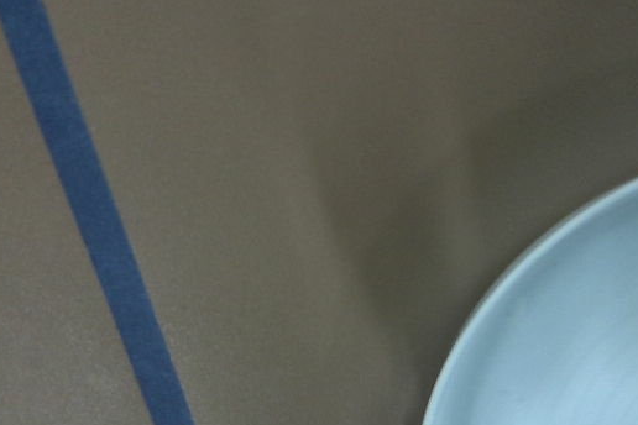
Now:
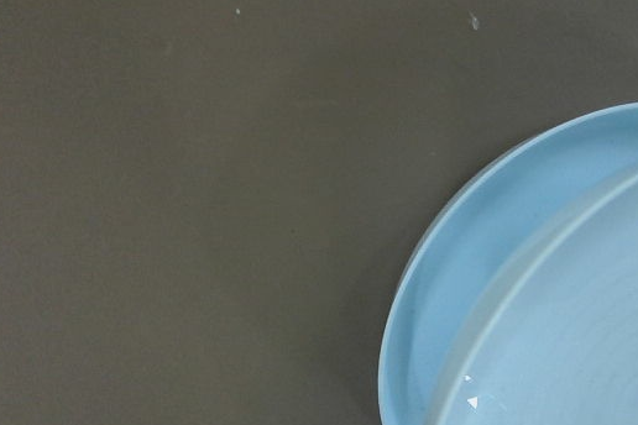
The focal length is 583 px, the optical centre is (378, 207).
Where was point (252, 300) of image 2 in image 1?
out of view
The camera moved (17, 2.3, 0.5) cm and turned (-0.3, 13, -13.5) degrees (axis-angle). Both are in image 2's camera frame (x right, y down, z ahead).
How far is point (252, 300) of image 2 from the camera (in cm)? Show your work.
Same point in image 1: out of view, so can't triangulate
Estimated depth ≈ 20.2 cm
